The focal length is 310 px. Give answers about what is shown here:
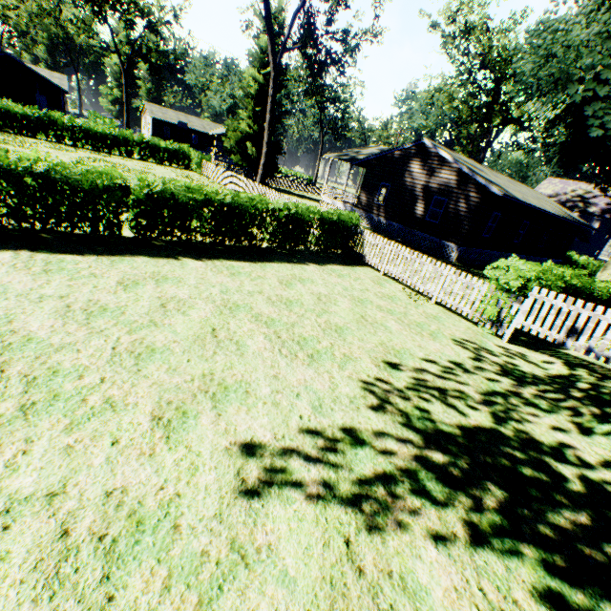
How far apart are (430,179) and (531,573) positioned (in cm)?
2163

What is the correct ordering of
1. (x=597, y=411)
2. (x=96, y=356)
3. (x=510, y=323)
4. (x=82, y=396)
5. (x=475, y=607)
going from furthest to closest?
(x=510, y=323) > (x=597, y=411) > (x=96, y=356) > (x=82, y=396) > (x=475, y=607)

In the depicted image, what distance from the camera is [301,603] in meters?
2.48

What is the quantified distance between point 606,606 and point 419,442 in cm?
219

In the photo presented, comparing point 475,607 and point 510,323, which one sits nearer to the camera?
point 475,607

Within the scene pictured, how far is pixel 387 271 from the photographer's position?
1220cm

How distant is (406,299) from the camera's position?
34.1ft

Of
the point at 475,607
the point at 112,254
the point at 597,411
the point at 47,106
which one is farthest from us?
the point at 47,106

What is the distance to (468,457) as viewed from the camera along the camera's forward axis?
4418mm

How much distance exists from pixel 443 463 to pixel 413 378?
6.37ft

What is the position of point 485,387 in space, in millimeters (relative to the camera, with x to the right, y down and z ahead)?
(3751, 1701, 6367)

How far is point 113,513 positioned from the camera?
2.73 meters

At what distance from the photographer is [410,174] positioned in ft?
71.6

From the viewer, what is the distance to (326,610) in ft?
8.16

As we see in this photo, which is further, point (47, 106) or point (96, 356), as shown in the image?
point (47, 106)

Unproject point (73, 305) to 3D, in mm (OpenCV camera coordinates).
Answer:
(-4099, 8, 5387)

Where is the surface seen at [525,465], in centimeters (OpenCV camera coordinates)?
(329, 239, 457)

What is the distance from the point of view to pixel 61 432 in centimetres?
328

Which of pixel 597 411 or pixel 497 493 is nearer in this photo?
pixel 497 493

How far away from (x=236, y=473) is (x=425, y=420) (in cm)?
312

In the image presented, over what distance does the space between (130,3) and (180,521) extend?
174 feet

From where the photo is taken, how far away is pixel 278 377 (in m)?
5.00

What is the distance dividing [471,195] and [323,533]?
20.4m
